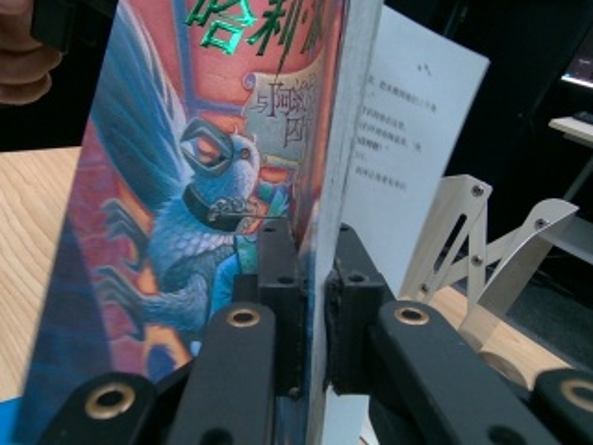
* **more distant of the spot at pixel [579, 73] / the spot at pixel [582, 292]:** the spot at pixel [582, 292]
* **the spot at pixel [582, 292] distance from the spot at pixel [230, 184]:** 88 inches
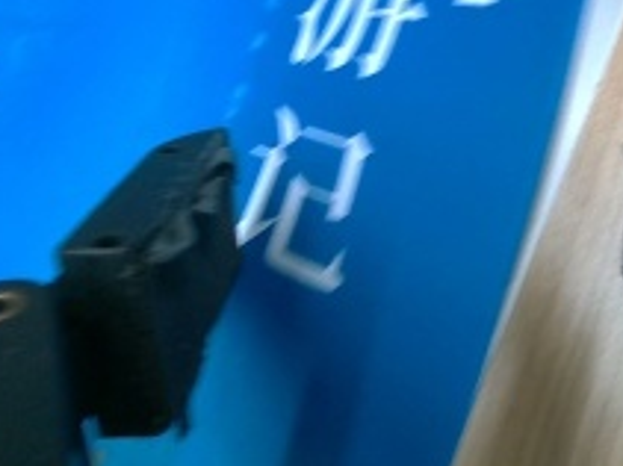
* **more distant of the spot at pixel [157, 293] / the spot at pixel [367, 367]:** the spot at pixel [367, 367]
* **the spot at pixel [157, 293] distance from the spot at pixel [467, 66]:** 2 inches
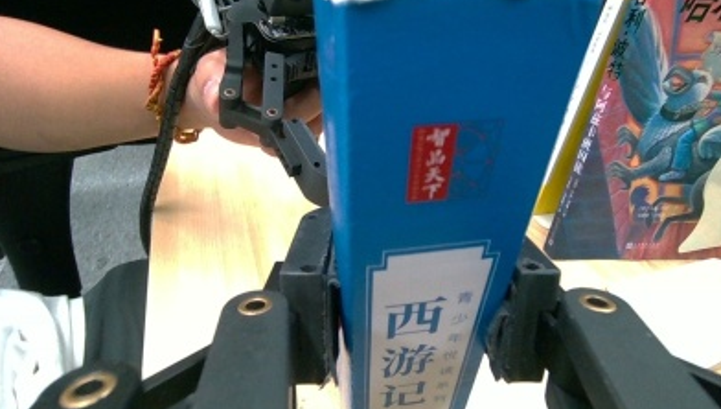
* **more distant of the spot at pixel [418, 153] / the spot at pixel [289, 37]:** the spot at pixel [289, 37]
* **the spot at pixel [598, 170] distance from the spot at pixel [440, 315]:** 12 inches
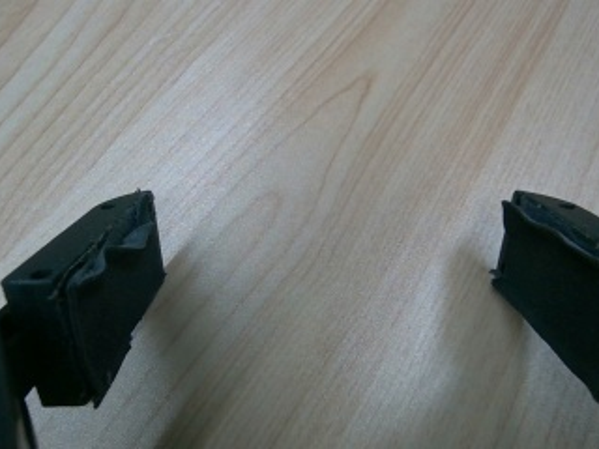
* **more distant of the spot at pixel [394, 51] / the spot at pixel [43, 216]:** the spot at pixel [394, 51]
